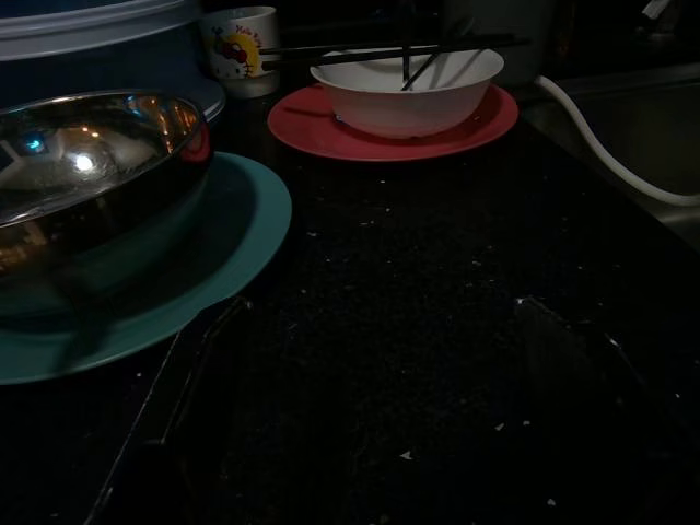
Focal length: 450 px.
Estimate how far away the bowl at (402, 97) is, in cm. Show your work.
True size ≈ 12.1 cm
Endpoints: (333, 105), (486, 89)
Apparent size = sqrt((486 - 333)^2 + (105 - 89)^2) = 154 px
Distance = focal length * true size / apparent size = 450 * 12.1 / 154 = 35.4 cm
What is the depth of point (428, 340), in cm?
20.7
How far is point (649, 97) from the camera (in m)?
0.548
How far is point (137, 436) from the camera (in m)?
0.063
